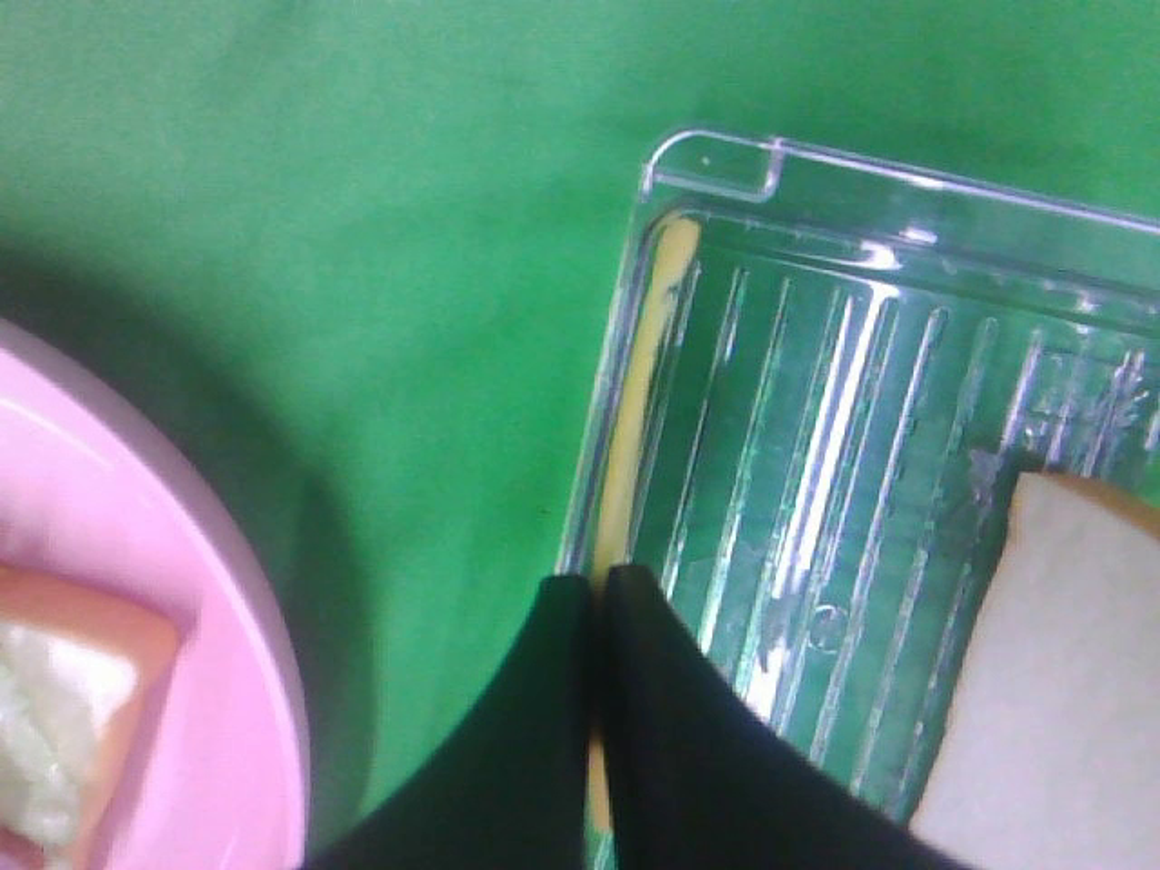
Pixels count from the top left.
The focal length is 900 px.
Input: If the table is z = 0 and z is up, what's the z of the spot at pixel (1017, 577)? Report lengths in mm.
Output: 17 millimetres
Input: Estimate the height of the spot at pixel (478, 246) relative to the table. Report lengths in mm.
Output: 0 millimetres
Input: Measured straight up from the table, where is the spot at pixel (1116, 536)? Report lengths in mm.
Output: 34 millimetres
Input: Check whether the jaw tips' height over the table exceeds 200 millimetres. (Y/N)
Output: N
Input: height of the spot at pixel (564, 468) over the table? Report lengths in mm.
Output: 0 millimetres
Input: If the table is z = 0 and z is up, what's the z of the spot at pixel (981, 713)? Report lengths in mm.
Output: 19 millimetres
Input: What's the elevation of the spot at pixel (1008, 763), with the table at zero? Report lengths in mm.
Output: 28 millimetres
